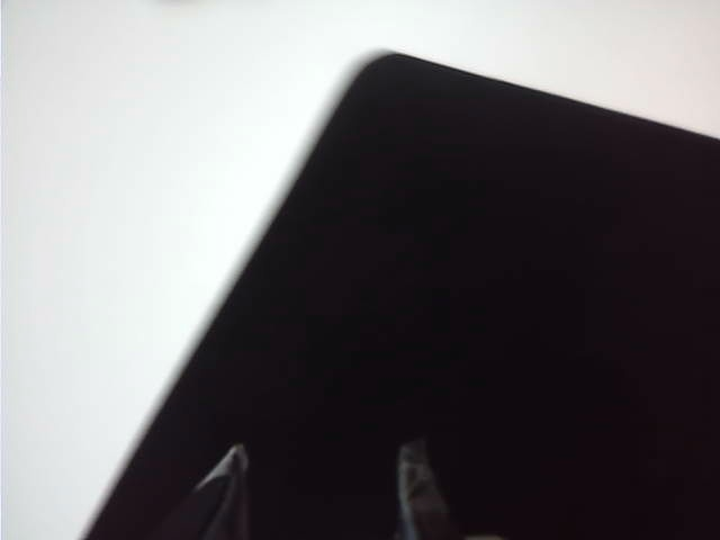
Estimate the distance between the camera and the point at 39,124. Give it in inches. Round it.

11 inches

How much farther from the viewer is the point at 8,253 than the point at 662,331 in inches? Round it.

4 inches

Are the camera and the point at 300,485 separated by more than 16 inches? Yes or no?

no

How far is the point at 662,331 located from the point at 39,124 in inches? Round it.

13 inches

